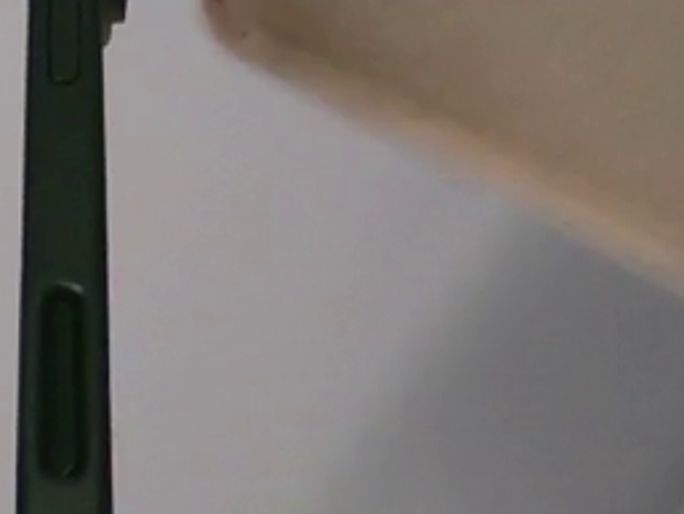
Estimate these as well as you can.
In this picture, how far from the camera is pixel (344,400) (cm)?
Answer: 47.6cm
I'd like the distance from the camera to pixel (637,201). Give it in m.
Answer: 0.198m
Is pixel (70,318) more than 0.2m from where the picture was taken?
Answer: no
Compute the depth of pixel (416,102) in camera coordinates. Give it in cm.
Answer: 20.6cm
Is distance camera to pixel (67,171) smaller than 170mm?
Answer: yes
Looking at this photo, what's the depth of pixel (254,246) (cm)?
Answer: 45.8cm
